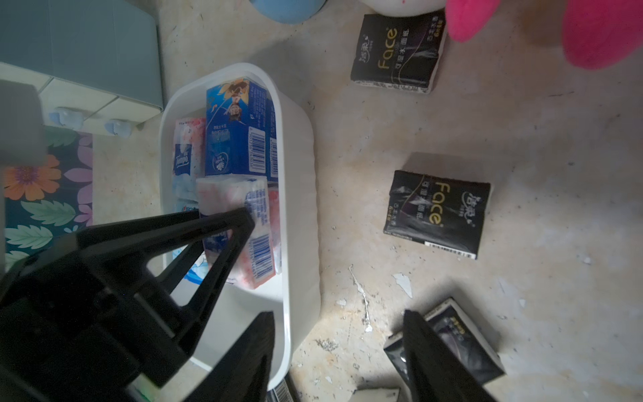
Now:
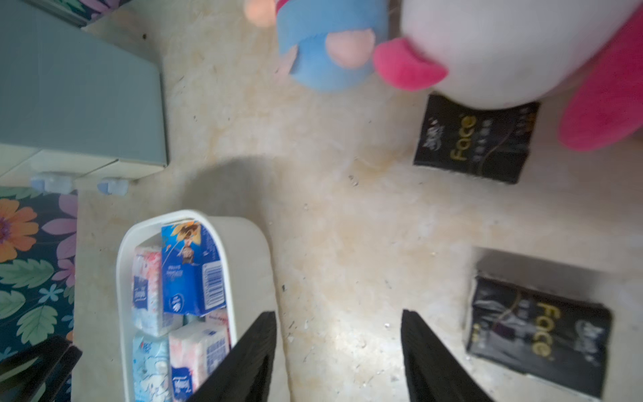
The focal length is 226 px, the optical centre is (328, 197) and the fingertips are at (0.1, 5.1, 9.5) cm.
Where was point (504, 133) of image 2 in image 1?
[419, 40]
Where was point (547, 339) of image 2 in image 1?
[439, 209]
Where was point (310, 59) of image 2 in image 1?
out of view
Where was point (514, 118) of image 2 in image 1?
[426, 26]
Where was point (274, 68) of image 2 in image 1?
[247, 9]
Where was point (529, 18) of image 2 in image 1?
out of view
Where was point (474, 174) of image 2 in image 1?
[395, 80]
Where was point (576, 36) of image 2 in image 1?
out of view
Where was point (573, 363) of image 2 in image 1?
[457, 226]
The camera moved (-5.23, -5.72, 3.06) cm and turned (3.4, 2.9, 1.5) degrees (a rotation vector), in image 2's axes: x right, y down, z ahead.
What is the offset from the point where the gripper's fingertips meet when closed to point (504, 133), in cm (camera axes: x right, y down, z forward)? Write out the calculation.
In image 1: (419, 40)
Lens distortion: small
With the camera's turn undone = (419, 40) rotated by (-3.4, -2.9, -1.5) degrees = (399, 60)
Parallax in x = 399 - 504 = -105 px
Pixels from centre = 399 - 328 = 71 px
Depth = (focal length * move right - pixels from centre * move ahead) / parallax = (226 * (-5.23) - 71 * 3.06) / (-105) = (-1181.98 - 217.26) / (-105) = -1399.24 / (-105) = 13.3 cm
Right of the camera ~ 10.4 cm
Down from the camera ~ -3.5 cm
From the fingertips = (right, down, depth) - fingertips = (10.4, -3.5, 13.3) - (0.1, 5.1, 9.5) = (10.3, -8.6, 3.8) cm
Is that point where the fingertips would close? no
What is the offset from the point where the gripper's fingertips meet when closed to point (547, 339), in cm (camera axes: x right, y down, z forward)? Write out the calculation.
In image 1: (439, 209)
Lens distortion: small
With the camera's turn undone = (439, 209) rotated by (-3.4, -2.9, -1.5) degrees = (426, 219)
Parallax in x = 426 - 547 = -121 px
Pixels from centre = 426 - 328 = 98 px
Depth = (focal length * move right - pixels from centre * move ahead) / parallax = (226 * (-5.23) - 98 * 3.06) / (-121) = (-1181.98 - 299.88) / (-121) = -1481.86 / (-121) = 12.2 cm
Right of the camera ~ 11.9 cm
Down from the camera ~ 7.2 cm
From the fingertips = (right, down, depth) - fingertips = (11.9, 7.2, 12.2) - (0.1, 5.1, 9.5) = (11.8, 2.1, 2.7) cm
Is that point where the fingertips would close? no
